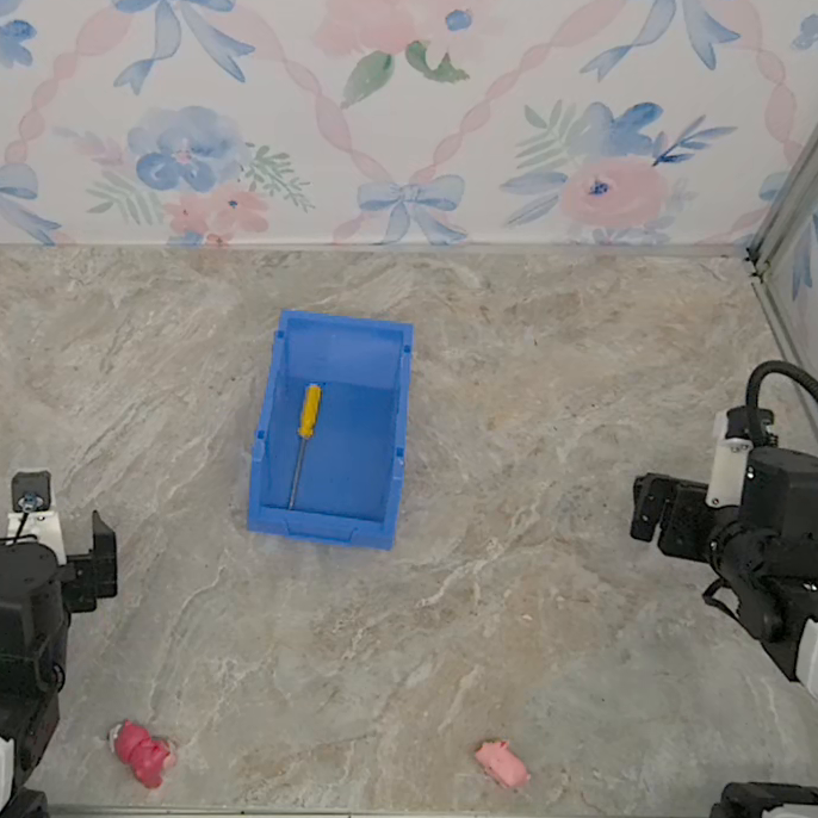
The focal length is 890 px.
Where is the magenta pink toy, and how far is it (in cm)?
(149, 758), 79.1 cm
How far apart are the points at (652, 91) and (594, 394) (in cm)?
37.1
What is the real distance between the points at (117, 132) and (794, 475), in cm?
82.9
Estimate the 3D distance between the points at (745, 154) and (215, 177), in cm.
68.1
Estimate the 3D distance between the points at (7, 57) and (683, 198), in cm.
88.5
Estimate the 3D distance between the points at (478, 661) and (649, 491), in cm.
23.8
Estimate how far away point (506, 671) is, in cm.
87.4
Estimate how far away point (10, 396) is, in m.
1.081
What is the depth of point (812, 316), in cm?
118.2
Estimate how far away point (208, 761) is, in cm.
82.2
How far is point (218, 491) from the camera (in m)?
0.997
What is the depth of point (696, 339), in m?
1.130
